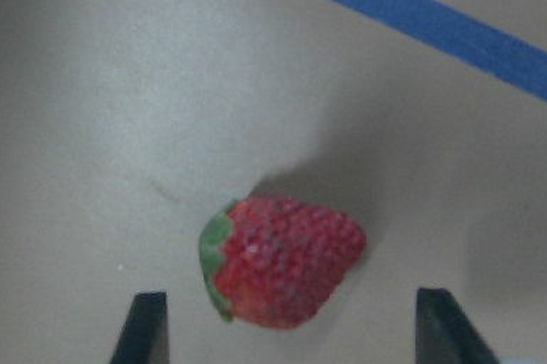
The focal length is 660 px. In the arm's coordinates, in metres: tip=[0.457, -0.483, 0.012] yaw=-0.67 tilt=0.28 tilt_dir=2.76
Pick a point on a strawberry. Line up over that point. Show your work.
Strawberry: pixel (277, 253)
Where the gripper would land: (291, 325)
Error right in the image: about 0.000 m
Error up in the image: about 0.023 m
Image right, in the arm's axes = (cos(yaw), sin(yaw)) = (cos(-0.67), sin(-0.67)) = (0.784, -0.621)
Image up, in the arm's axes = (-sin(yaw), cos(yaw)) = (0.621, 0.784)
Move = error right * image right + error up * image up = 0.000 * (0.784, -0.621) + 0.023 * (0.621, 0.784) = (0.014, 0.018) m
Goal = tip + move = (0.457, -0.483) + (0.014, 0.018) = (0.471, -0.465) m
Length of the move = sqrt(0.014^2 + 0.018^2) = 0.023 m
Lined up already (within 0.02 m)? 0.023 >= 0.02, so no
